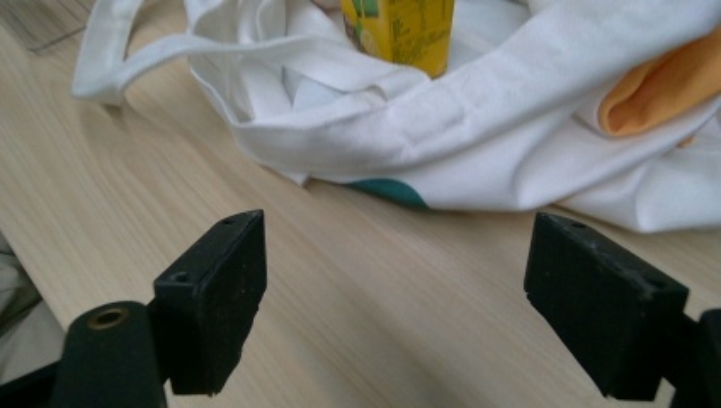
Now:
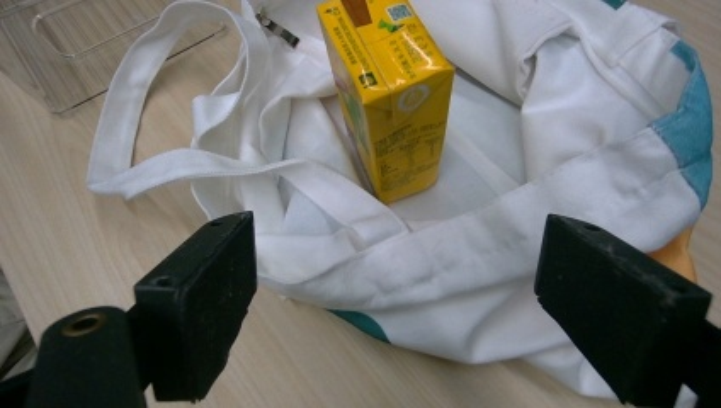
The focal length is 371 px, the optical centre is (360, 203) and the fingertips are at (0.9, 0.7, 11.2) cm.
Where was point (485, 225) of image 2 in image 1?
[513, 54]
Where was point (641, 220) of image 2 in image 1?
out of view
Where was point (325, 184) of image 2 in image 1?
[332, 63]
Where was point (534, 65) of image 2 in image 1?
out of view
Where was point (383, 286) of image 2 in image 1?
[411, 135]
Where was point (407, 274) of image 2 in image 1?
[436, 118]
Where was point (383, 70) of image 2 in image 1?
out of view
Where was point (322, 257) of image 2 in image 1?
[340, 117]
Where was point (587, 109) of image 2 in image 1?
out of view
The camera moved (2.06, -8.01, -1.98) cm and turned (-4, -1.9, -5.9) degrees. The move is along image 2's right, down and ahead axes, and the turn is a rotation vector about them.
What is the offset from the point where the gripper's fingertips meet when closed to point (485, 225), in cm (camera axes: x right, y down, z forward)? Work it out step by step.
Same point in image 1: (513, 54)
Lens distortion: small
Without the rotation = (513, 54) rotated by (4, 1.9, 5.9) degrees = (549, 39)
Parallax in y = 39 − 225 = -186 px
Pixels from centre = 39 − 203 = -164 px
Depth = (focal length × move down − pixels from centre × move ahead) ÷ parallax = (371 × (-8.01) − (-164) × (-1.98)) ÷ (-186) = (-2971.71 − 324.72) ÷ (-186) = -3296.43 ÷ (-186) = 17.7 cm
Right of the camera = (x − centre x) × depth ÷ focal length = (485 − 360) × 17.7 ÷ 371 = 6.0 cm
Down from the camera = (y − centre y) × depth ÷ focal length = (225 − 203) × 17.7 ÷ 371 = 1.0 cm
From the fingertips = (right, down, depth) − fingertips = (6.0, 1.0, 17.7) − (0.9, 0.7, 11.2) = (5.1, 0.3, 6.5) cm
Between the fingers? no
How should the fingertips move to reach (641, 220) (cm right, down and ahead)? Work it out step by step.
Same point in image 1: out of view, so can't triangulate
Estimated depth ≈ 14.9 cm
Right of the camera ≈ 11.5 cm
Down from the camera ≈ 0.7 cm
From the fingertips = (right, down, depth) − fingertips = (11.5, 0.7, 14.9) − (0.9, 0.7, 11.2) = (10.6, 0.0, 3.7) cm
Between the fingers? no
